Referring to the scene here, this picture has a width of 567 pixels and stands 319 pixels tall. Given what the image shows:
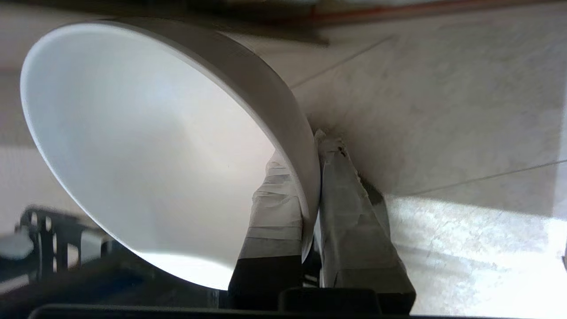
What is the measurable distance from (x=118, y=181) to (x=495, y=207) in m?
0.637

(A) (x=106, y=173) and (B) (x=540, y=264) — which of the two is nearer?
(A) (x=106, y=173)

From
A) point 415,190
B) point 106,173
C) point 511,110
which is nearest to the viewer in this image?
point 106,173

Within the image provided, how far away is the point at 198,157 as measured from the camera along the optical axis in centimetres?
19.5

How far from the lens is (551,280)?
21.18 inches

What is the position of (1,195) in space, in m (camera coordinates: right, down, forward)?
(-0.875, 0.113, 0.870)

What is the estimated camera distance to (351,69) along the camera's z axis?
0.591 m

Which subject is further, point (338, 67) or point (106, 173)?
point (338, 67)

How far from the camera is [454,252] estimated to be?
0.607m

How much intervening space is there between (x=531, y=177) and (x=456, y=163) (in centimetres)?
12.1

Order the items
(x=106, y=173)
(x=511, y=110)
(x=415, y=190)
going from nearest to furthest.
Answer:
1. (x=106, y=173)
2. (x=511, y=110)
3. (x=415, y=190)

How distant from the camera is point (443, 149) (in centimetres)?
55.9

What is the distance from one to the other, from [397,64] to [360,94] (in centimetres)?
9.0

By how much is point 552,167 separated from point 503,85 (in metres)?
0.166

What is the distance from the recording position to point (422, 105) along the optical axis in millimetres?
555

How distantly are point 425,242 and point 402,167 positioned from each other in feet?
0.597

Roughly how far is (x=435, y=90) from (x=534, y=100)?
0.152 meters

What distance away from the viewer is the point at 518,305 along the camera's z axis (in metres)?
0.578

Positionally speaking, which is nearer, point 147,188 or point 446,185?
point 147,188

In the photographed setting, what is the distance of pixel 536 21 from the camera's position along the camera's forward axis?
1.474 feet

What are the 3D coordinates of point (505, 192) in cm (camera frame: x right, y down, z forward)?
(41.6, 6.3, 53.1)

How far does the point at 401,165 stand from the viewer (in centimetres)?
60.7

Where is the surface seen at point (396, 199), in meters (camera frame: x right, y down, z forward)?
(0.248, 0.090, 0.634)
